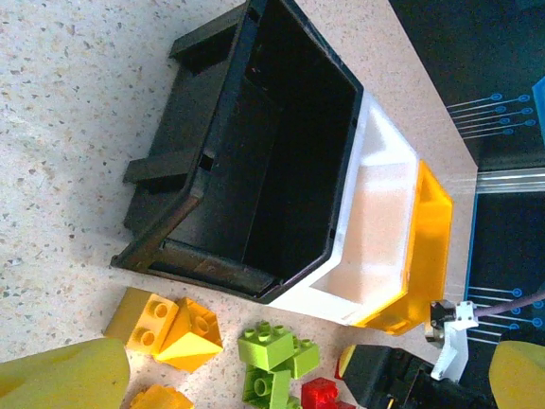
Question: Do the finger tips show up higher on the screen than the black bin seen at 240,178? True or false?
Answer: False

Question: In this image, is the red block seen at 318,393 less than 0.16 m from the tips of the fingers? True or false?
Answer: False

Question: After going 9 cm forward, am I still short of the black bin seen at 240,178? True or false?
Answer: True

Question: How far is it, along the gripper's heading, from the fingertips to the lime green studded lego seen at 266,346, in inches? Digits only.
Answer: 5.4

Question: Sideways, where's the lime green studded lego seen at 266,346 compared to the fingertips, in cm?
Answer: left 3.1

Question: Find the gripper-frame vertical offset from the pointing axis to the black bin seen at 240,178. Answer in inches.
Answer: down 1.1

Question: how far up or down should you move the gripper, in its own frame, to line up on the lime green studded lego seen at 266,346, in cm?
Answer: down 13.5

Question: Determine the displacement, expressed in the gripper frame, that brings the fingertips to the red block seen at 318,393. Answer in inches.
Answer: right 0.4; down 9.0; forward 6.6

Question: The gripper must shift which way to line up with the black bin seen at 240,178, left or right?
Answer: left

